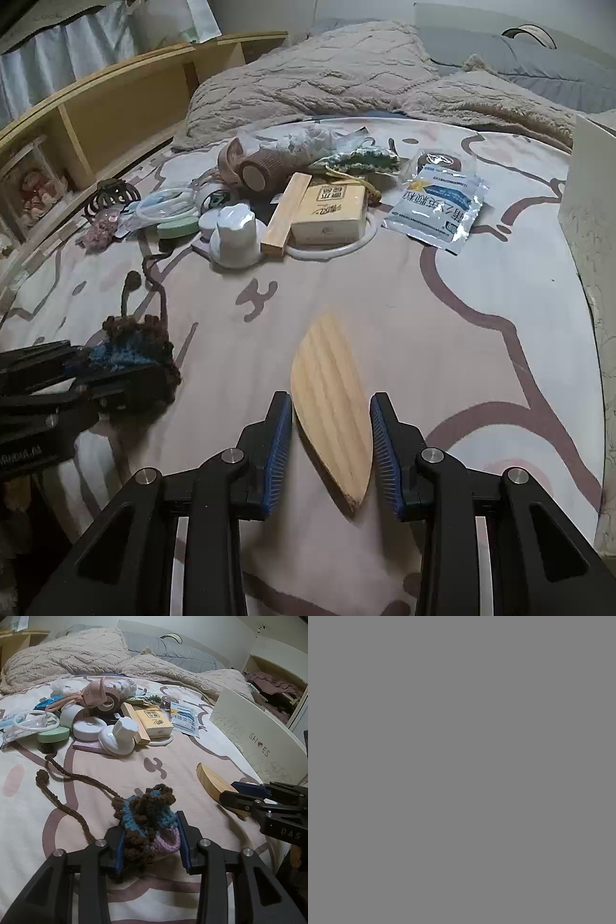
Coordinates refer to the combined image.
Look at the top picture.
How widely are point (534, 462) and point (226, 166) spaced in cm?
30.2

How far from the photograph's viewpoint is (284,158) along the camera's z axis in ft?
0.82

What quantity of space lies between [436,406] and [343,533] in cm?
7.1

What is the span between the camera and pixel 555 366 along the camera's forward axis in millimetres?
116

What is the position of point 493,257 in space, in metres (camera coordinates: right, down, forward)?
(0.133, -0.039, 0.179)

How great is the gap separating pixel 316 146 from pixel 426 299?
0.18 meters

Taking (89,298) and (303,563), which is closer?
(303,563)

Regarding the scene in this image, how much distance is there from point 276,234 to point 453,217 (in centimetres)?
13.8

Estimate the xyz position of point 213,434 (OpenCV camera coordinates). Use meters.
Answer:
(-0.049, 0.063, 0.134)

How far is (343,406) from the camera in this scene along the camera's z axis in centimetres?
11.1

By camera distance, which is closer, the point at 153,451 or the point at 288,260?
the point at 153,451

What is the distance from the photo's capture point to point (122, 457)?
131mm

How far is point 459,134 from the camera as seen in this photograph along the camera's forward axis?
33.9cm

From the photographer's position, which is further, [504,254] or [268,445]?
[504,254]

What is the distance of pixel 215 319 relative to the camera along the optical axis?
0.19 m

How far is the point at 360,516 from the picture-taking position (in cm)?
9.6

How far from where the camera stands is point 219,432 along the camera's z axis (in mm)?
134
